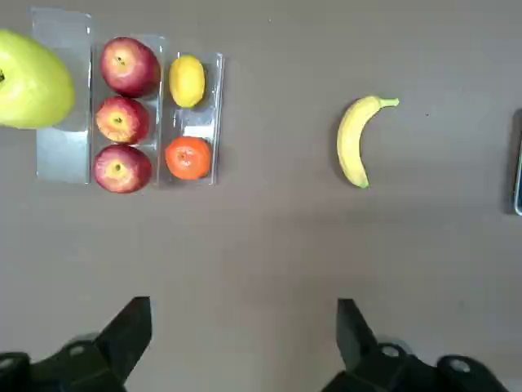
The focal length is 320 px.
How much more forward travel do the fingers need to be level with the small lemon?
=> 38.1 cm.
alignment move for the big yellow-green fruit?
=> Left by 26.5 cm; up by 16.4 cm.
Which way should I jog the tool to line it up with the small lemon, left or right?
=> Left.
Should the arm shift up or down, in the image from its camera, to be aimed at the small lemon?
=> Up.
How far ahead of the fingertips, along the approach axis, is the big yellow-green fruit?
=> 23.1 cm.
